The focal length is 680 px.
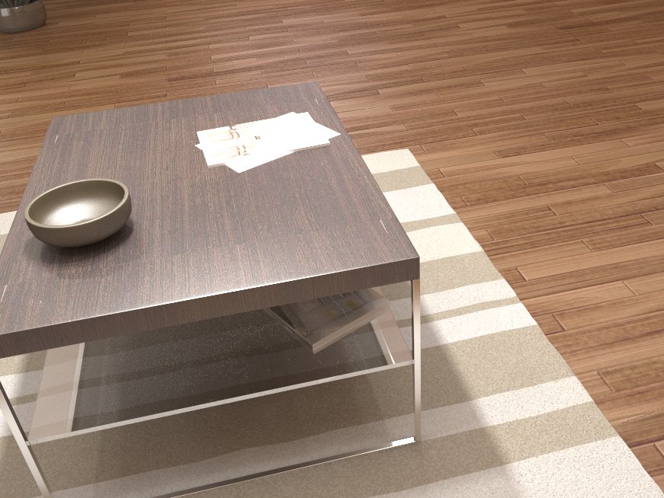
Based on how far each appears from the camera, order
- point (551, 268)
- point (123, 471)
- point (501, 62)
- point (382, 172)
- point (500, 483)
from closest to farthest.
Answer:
point (500, 483), point (123, 471), point (551, 268), point (382, 172), point (501, 62)

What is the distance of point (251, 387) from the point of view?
58.9 inches

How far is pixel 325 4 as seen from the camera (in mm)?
5416

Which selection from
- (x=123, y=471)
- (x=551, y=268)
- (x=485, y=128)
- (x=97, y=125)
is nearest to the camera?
(x=123, y=471)

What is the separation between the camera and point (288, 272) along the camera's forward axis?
53.1 inches

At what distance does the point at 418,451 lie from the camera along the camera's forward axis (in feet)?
5.37

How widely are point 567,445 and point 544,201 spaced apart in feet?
3.96

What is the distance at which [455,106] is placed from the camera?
3455 millimetres

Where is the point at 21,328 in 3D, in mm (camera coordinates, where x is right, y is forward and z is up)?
(-569, 1264, -146)

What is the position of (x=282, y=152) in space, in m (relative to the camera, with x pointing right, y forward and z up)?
(-0.13, 1.81, 0.26)

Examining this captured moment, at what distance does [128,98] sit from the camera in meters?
3.90

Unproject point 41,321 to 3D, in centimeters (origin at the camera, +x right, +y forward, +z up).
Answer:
(-54, 128, -13)

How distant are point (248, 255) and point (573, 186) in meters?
1.72

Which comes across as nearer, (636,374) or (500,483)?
(500,483)

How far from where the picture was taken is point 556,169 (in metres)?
2.80

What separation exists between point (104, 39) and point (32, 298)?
4.13m

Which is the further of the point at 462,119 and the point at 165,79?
the point at 165,79

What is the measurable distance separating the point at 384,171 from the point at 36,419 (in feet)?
5.89

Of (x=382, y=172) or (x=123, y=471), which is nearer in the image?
(x=123, y=471)

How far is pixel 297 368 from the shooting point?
153 cm

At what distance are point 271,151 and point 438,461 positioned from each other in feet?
2.93

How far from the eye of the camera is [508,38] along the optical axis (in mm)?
4349

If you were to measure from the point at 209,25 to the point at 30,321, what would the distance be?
168 inches
